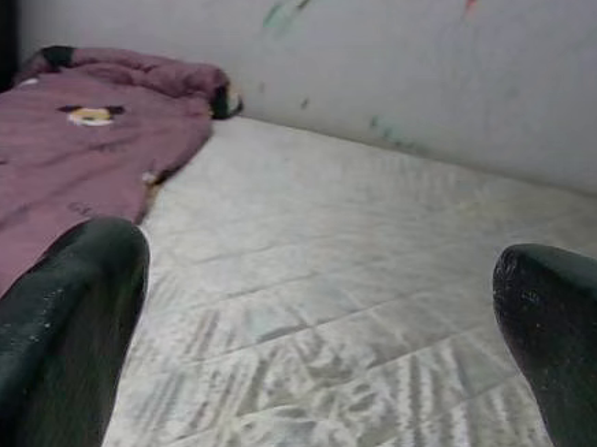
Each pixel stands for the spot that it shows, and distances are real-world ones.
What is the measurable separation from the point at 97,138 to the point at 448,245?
70.2cm

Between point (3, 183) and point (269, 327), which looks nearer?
point (269, 327)

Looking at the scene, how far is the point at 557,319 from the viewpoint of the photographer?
0.276ft

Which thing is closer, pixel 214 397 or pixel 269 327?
pixel 214 397

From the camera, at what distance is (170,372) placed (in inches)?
24.94

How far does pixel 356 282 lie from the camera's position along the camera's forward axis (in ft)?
2.834

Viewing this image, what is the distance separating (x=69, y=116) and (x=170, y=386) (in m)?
0.750

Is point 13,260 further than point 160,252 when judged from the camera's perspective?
No

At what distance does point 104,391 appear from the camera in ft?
0.275

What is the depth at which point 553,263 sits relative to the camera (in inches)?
3.51

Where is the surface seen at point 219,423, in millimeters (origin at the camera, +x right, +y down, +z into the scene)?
(-84, 212, 585)

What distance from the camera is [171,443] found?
0.552m

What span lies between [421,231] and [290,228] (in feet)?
0.846

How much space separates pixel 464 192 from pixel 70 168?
834mm

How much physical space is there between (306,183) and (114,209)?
0.413 metres

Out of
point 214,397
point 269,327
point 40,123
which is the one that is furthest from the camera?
point 40,123

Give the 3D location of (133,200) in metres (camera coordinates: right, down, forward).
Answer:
(-0.275, -0.038, 0.916)

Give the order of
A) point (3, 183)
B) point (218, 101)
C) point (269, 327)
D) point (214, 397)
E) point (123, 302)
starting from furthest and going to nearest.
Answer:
point (218, 101) → point (3, 183) → point (269, 327) → point (214, 397) → point (123, 302)

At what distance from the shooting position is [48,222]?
803 millimetres

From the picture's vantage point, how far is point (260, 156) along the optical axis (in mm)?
1227

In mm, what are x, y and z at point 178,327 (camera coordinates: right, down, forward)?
(-152, 132, 700)

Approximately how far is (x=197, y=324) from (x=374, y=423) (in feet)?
0.821

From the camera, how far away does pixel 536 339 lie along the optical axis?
0.091 meters
